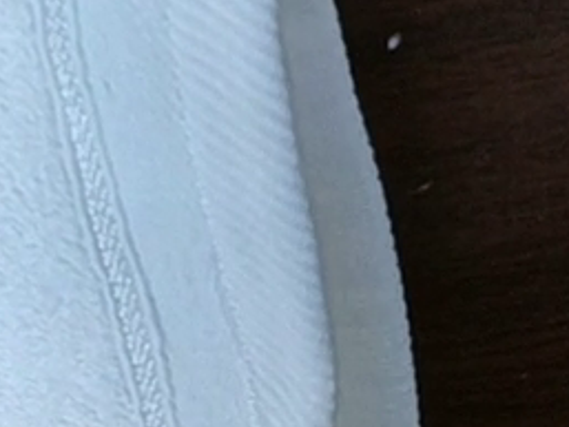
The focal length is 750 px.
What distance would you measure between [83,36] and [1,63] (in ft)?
0.050

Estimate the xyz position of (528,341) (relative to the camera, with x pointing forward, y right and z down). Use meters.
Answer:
(0.103, 0.035, 0.019)

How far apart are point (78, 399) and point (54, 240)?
0.088 ft

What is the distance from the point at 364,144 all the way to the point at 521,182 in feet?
0.072

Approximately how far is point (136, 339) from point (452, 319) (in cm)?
4.5

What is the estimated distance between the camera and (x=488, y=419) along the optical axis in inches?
4.20

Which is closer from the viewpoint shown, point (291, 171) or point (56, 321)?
point (291, 171)

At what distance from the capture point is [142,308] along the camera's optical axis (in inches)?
4.07

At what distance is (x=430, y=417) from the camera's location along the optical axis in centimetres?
10.9

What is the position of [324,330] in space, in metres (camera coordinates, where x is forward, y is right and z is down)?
(0.092, 0.005, 0.014)

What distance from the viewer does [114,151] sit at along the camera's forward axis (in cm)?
9.7

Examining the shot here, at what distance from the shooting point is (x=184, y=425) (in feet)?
0.349

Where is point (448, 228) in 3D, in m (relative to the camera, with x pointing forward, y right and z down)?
(0.102, 0.023, 0.002)

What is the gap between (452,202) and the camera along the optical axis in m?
0.102

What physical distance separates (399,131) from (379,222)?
1.3cm

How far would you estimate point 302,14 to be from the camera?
0.300 ft

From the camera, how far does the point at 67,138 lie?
3.91 inches

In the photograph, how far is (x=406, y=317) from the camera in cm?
10.5

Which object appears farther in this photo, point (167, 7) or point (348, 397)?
point (348, 397)

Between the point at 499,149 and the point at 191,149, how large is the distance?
41 millimetres
